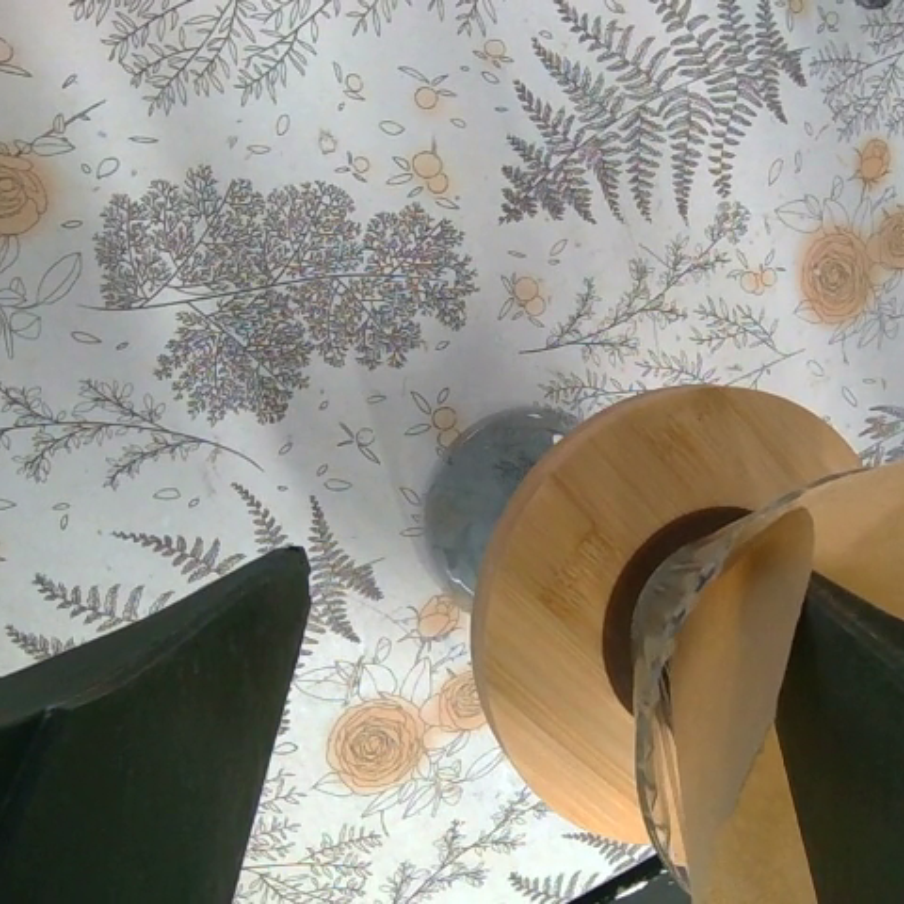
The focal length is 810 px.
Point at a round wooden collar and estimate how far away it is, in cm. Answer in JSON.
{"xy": [690, 452], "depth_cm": 19.6}
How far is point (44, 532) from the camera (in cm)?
27.5
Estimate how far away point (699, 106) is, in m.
0.340
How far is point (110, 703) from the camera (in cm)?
8.1
